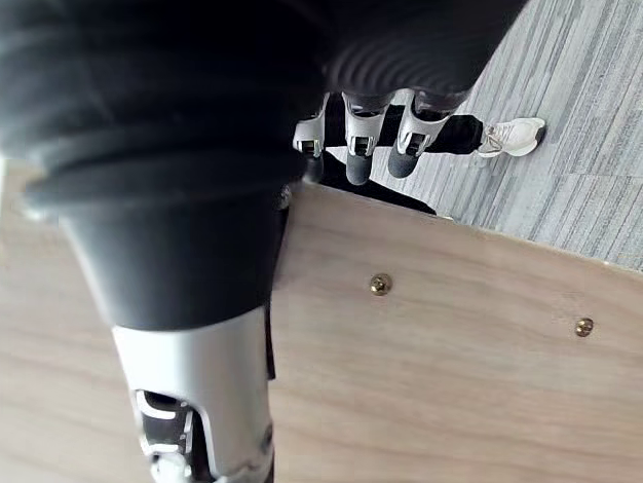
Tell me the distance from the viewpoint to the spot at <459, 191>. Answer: about 137.3 cm
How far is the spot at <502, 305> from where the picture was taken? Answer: about 16.6 cm
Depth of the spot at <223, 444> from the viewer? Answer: about 6.5 cm
